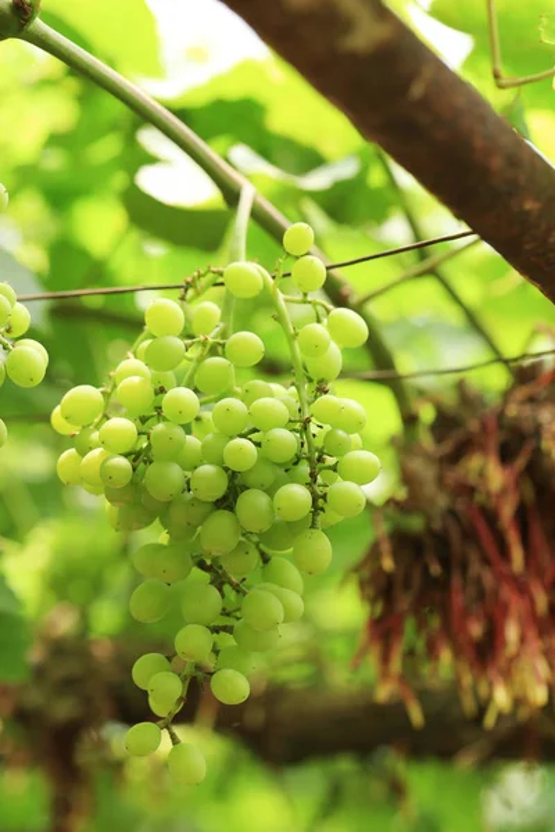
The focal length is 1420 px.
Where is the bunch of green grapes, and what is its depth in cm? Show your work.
Location: (224, 481)
Endpoints: (178, 777), (290, 228)
Span in pixels = √((290 - 178)² + (777 - 228)²) = 560 px
True span ≈ 23.0 cm
Depth = focal length · true span / span in pixels = 1420 · 23.0 / 560 = 58.3 cm
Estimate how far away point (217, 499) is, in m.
0.58
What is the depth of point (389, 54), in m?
0.45
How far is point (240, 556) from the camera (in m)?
0.58
